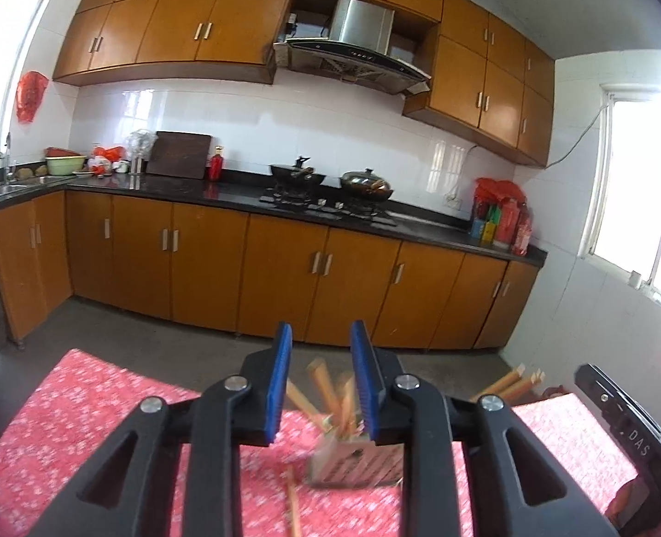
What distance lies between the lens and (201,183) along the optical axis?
147.4cm

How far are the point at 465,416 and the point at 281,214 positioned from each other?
48.35 inches

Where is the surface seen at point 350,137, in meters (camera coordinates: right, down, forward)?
(0.134, -0.829, 1.668)

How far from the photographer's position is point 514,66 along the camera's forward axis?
124.0 cm

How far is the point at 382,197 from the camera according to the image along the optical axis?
1479 mm

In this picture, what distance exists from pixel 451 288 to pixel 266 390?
63.30 inches

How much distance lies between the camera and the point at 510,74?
1.263m

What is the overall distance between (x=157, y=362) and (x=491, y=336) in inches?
80.66

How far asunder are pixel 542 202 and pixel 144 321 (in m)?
2.736

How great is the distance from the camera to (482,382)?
4.958 feet

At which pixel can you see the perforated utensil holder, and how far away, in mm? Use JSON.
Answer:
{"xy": [354, 462], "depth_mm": 256}

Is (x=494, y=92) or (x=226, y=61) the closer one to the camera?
(x=226, y=61)

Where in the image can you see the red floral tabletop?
[91, 421]

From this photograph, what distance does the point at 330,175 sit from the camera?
1.735 meters

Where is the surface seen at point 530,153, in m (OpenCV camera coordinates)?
(1.403, -0.786, 1.485)

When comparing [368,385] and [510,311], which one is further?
[510,311]

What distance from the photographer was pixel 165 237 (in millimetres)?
1183

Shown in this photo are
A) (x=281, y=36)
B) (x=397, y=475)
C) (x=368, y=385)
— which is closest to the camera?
(x=368, y=385)

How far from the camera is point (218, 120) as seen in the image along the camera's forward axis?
4.933 feet
